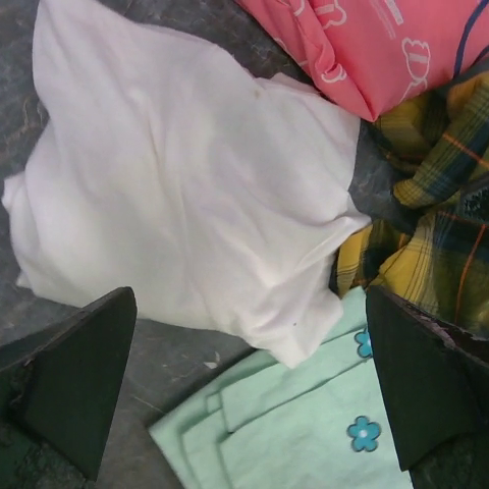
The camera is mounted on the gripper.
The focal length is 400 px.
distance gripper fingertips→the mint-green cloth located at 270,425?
approximately 15.7 cm
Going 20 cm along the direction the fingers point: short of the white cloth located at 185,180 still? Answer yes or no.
no
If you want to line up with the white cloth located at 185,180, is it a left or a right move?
left
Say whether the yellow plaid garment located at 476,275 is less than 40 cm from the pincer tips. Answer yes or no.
yes
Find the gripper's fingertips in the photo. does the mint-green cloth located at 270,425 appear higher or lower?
lower
